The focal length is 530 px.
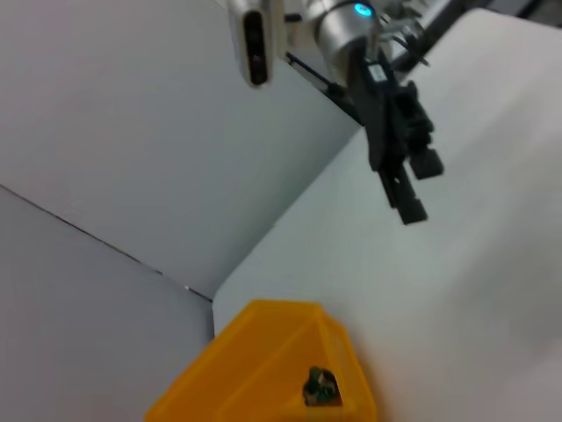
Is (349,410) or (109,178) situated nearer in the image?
(349,410)

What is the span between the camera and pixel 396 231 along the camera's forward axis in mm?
607

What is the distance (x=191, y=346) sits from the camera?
0.794 metres

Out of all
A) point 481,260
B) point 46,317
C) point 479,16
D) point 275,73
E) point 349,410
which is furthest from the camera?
point 275,73

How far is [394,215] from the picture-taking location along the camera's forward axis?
2.046 ft

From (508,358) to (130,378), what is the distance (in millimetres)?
429

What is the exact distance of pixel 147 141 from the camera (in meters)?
0.815

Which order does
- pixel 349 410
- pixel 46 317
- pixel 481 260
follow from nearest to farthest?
pixel 349 410 < pixel 481 260 < pixel 46 317

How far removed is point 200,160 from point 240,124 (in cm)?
8.5

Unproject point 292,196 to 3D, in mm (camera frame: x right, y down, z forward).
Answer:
(30, -29, 900)

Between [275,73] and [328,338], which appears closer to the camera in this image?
[328,338]

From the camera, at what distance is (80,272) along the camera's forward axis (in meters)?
0.756

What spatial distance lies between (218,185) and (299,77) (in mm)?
213

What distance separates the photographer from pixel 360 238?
2.151 ft

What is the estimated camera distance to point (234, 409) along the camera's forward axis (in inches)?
22.80

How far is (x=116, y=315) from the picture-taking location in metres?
0.732

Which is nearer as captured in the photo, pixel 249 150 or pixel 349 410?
pixel 349 410

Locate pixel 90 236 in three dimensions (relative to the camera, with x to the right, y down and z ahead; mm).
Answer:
(-294, 36, 859)

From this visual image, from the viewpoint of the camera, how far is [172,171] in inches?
33.18

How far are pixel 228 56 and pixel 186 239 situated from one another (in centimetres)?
30.4

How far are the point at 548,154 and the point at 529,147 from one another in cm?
2.6

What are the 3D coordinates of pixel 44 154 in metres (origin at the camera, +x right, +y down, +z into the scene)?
(-0.338, -0.087, 0.791)

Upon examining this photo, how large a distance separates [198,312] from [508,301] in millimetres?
561
